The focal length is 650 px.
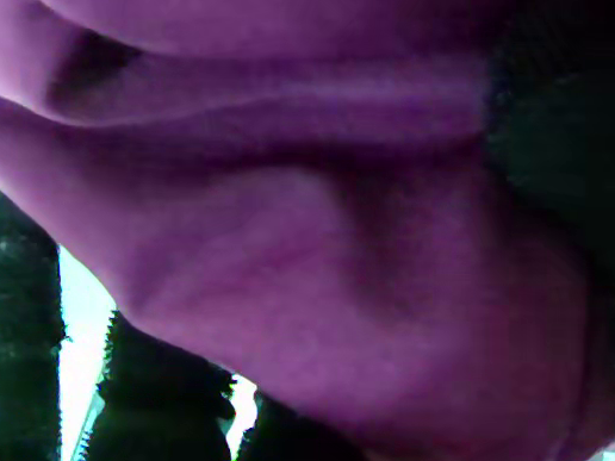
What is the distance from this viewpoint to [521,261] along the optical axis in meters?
0.08

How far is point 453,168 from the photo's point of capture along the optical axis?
0.08 meters

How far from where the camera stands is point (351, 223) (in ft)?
0.26

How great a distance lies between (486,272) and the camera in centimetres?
7.7

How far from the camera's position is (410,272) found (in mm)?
78

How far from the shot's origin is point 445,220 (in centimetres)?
7.8

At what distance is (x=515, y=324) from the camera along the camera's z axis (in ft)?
0.26

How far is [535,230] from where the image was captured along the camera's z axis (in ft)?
0.26

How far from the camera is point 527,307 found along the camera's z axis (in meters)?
0.08
